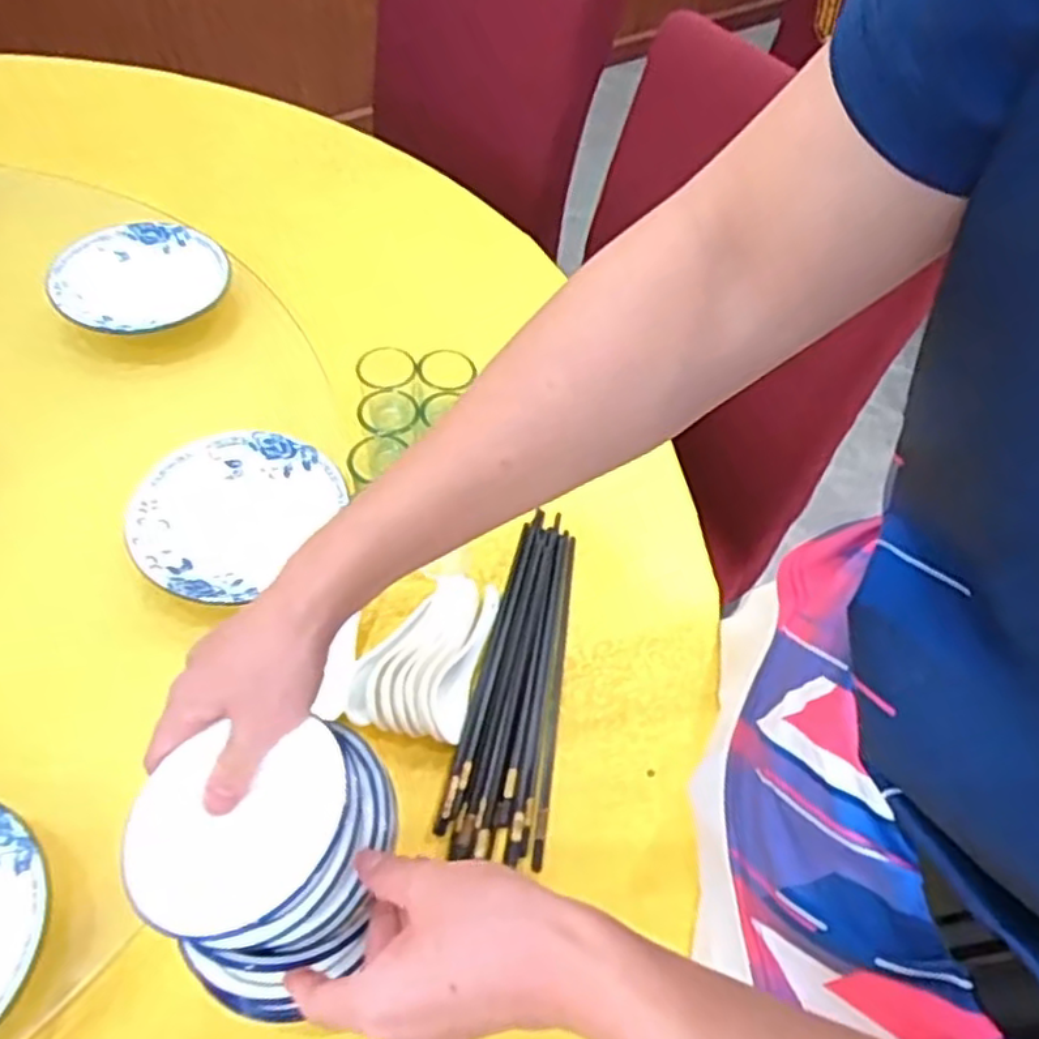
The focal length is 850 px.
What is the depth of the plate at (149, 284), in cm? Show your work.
Edge pixels: (47, 297), (229, 260)
True size ≈ 17.6 cm
Size in the image = √((229 - 47)² + (297 - 260)²) = 186 px
Depth = focal length × true size / size in the image = 850 × 17.6 / 186 = 80.4 cm
